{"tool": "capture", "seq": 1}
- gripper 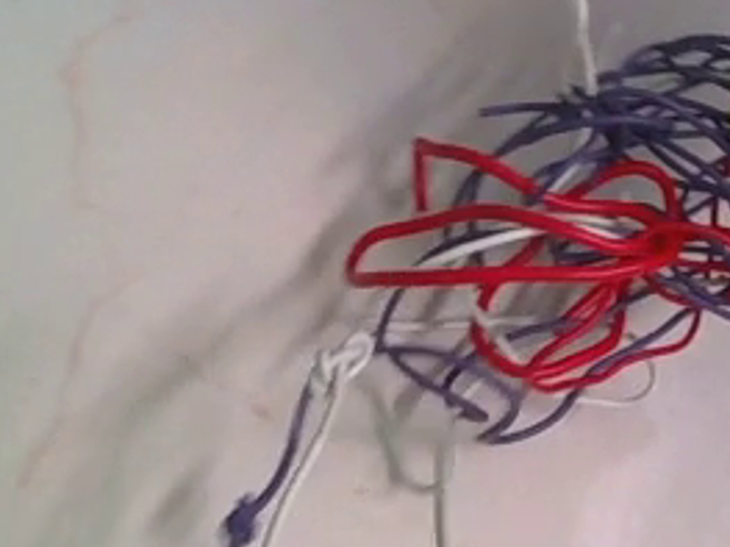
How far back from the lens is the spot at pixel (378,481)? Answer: 20.6cm
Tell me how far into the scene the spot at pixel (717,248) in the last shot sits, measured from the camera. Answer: 21.6cm
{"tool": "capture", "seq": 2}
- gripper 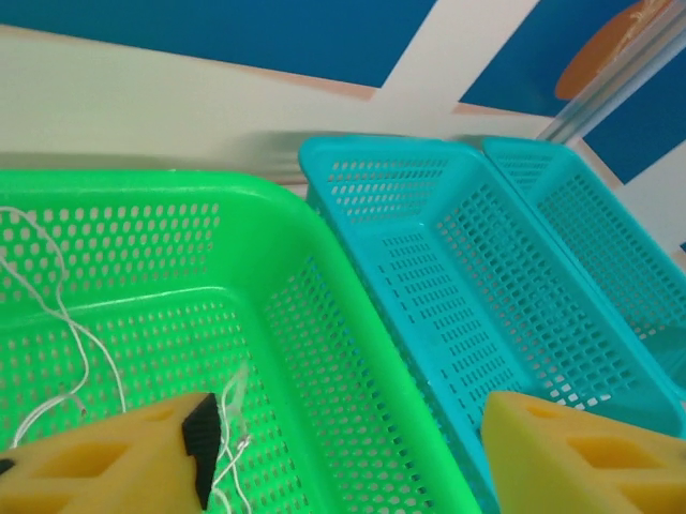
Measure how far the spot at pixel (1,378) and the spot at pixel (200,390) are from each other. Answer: 10.9cm
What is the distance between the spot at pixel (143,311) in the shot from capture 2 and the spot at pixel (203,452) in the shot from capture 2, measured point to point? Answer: 23.6cm
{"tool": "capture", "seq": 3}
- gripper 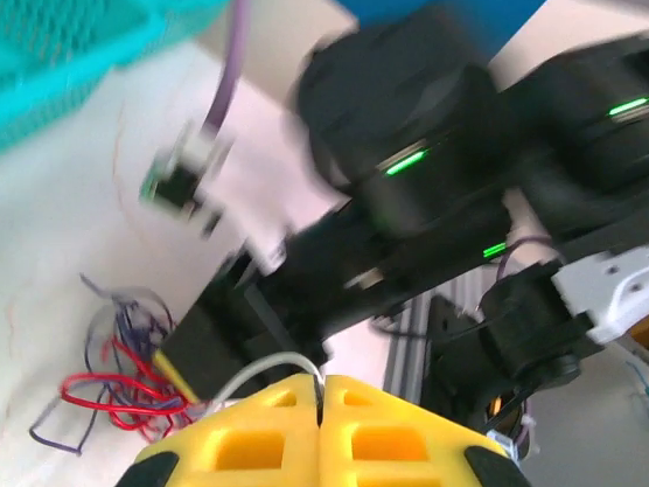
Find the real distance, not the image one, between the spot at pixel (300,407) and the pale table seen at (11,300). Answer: 26.5cm
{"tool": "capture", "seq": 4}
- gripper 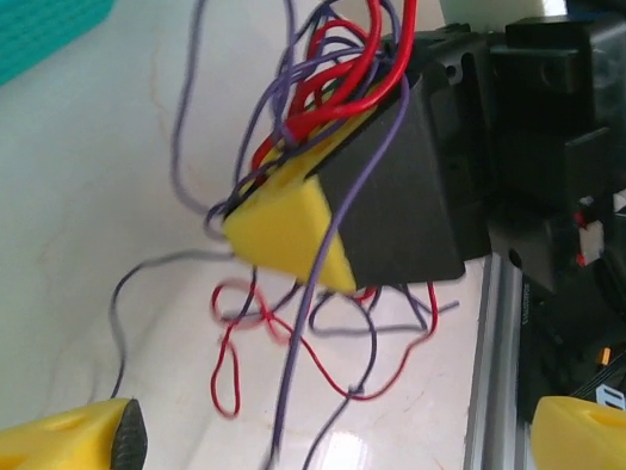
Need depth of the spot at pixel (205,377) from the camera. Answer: 24.0cm
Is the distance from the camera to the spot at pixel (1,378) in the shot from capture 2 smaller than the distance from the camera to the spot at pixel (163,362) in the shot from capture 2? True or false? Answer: true
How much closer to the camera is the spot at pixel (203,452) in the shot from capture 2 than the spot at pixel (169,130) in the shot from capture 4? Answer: 23.2cm
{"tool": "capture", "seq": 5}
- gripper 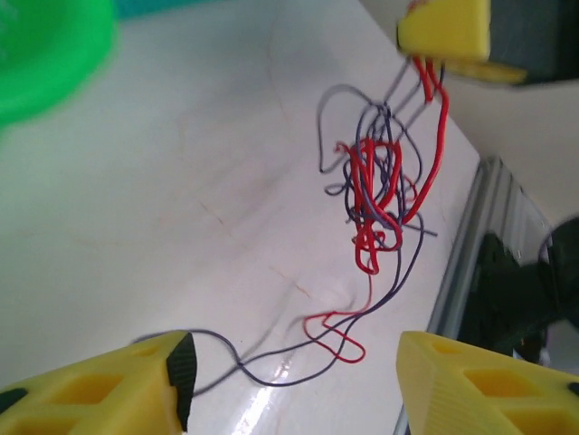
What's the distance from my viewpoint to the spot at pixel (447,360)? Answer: 7.3cm
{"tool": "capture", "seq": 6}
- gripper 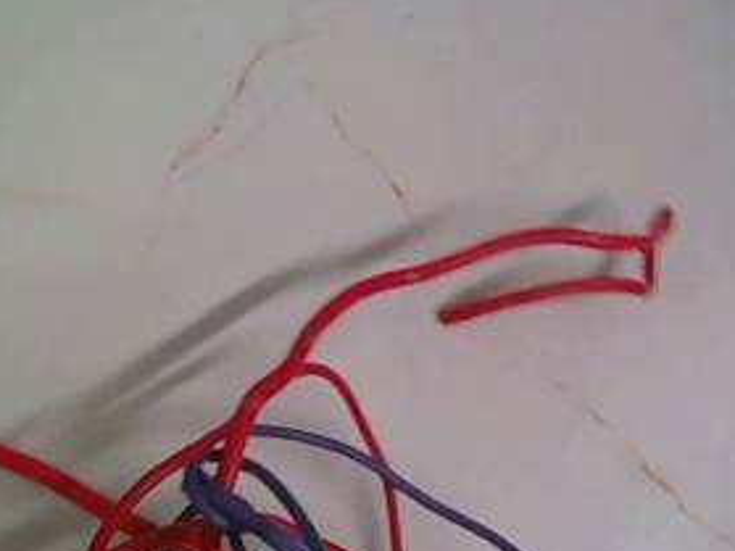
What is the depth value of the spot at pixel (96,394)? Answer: 14.9cm
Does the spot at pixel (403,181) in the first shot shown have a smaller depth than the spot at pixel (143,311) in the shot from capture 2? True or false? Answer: true
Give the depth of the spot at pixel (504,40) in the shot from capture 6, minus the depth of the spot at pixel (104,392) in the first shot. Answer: 3.8cm
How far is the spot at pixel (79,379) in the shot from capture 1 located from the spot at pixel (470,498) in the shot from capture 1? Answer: 7.8cm
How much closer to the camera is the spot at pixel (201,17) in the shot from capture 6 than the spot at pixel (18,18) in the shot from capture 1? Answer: 3.0cm
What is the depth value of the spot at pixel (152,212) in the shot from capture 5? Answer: 21.3cm
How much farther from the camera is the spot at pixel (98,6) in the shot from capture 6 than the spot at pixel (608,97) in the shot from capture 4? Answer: 7.4cm
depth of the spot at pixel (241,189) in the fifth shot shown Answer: 25.8cm
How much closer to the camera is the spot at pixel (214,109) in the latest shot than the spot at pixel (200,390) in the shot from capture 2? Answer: 10.2cm
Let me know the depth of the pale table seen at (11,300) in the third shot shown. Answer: 26.9cm
